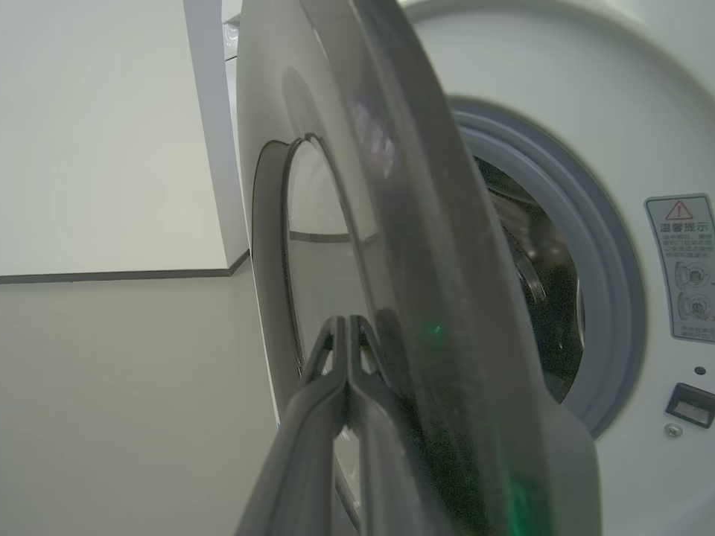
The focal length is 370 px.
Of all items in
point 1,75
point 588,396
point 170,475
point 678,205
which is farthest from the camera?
point 1,75

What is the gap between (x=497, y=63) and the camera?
212 millimetres

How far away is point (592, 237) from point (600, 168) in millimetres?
37

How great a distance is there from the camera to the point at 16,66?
1.110 meters

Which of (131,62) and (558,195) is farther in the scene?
(131,62)

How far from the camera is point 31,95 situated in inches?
45.39

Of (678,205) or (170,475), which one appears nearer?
(678,205)

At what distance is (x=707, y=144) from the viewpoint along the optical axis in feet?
0.530

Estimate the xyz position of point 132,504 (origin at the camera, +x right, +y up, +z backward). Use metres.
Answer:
(-0.391, -0.412, -0.596)

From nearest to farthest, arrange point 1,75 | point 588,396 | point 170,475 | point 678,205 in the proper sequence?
1. point 678,205
2. point 588,396
3. point 170,475
4. point 1,75

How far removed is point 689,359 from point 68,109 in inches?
65.49

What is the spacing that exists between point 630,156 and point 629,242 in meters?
0.044

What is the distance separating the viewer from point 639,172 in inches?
7.29

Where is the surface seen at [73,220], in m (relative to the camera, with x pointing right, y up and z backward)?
(-1.112, 0.186, -1.333)

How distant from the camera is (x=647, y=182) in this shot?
0.605 ft

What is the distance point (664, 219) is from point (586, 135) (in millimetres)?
56

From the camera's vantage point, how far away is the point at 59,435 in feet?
2.366

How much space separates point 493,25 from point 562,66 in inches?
1.78

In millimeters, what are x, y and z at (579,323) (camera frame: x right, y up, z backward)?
(134, -33, -228)

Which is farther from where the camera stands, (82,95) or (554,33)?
(82,95)

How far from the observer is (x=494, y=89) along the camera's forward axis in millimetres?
218

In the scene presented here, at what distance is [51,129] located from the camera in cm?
120.9

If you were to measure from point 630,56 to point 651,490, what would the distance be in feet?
0.797
